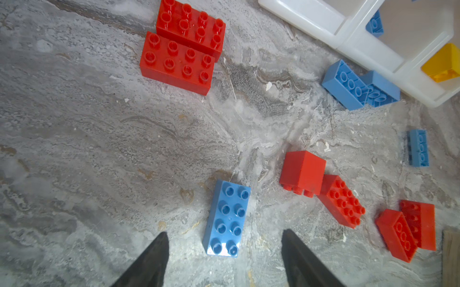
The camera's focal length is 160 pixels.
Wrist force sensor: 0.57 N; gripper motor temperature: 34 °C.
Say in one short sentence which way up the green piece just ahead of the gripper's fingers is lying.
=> The piece just ahead of the fingers is blue, not green, and it lies with its studs facing up.
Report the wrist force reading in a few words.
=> 0.57 N
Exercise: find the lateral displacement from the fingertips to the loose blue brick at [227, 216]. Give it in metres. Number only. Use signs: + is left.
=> -0.004
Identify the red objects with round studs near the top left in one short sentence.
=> They are toy building bricks.
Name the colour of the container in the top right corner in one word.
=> White
